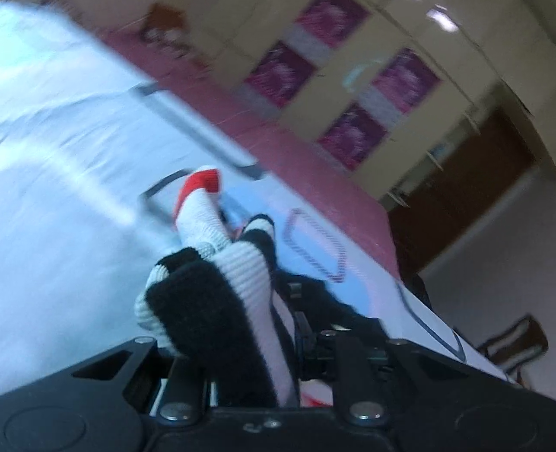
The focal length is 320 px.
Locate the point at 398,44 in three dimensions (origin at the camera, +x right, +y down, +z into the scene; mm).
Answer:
(903, -1372, 2010)

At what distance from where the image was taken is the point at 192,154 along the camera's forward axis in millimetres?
401

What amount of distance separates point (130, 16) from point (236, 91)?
1178 millimetres

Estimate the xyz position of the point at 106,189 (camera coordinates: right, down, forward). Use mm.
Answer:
(-151, -34, 254)

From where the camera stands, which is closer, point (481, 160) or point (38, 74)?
point (38, 74)

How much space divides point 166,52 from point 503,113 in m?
2.969

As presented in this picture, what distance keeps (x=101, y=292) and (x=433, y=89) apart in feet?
8.522

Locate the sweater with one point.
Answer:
(211,294)

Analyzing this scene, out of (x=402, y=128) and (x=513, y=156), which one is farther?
(x=513, y=156)

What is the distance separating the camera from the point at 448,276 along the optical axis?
9.965ft

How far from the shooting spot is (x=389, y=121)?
7.593ft

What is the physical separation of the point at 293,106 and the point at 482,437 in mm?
2510

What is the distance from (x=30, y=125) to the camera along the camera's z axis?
0.227 metres

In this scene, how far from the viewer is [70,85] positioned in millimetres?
313

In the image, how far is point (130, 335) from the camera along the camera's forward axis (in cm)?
17.3

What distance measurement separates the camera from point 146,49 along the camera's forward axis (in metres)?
1.345

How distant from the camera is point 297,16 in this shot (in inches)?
79.77

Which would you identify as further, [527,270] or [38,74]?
[527,270]
